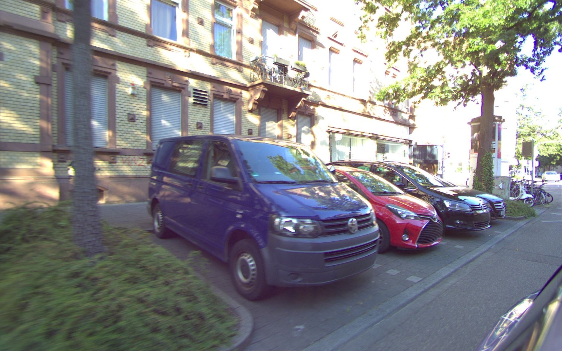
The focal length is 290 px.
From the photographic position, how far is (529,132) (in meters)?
65.9

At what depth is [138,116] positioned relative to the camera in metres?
9.34

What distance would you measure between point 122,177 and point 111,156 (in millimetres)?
700

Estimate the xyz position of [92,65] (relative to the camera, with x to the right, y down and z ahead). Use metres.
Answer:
(-1.65, -0.91, 2.59)

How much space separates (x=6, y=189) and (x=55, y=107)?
2.34 m

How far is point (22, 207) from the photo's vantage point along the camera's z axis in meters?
7.30

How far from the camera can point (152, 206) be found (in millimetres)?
5852

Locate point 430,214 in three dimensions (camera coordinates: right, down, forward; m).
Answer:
(2.73, 0.73, 5.19)

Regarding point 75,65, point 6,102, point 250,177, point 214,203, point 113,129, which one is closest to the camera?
point 75,65

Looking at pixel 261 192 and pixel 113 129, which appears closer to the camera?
pixel 261 192

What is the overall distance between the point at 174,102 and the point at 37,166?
4.36 m

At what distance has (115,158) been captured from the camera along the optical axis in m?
8.92

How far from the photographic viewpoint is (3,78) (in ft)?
23.4

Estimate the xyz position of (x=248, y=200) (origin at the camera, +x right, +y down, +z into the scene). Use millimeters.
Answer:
(-334, 313, 3317)

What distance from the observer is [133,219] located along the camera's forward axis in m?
6.43

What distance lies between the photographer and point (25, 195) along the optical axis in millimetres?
7313

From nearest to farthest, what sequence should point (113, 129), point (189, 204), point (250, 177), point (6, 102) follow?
point (250, 177) → point (189, 204) → point (6, 102) → point (113, 129)

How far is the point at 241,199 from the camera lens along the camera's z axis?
11.2ft

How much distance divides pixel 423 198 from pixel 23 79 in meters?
9.86

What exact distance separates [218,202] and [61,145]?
6.73 metres

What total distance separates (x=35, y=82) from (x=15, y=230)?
573 centimetres

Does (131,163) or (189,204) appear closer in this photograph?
(189,204)
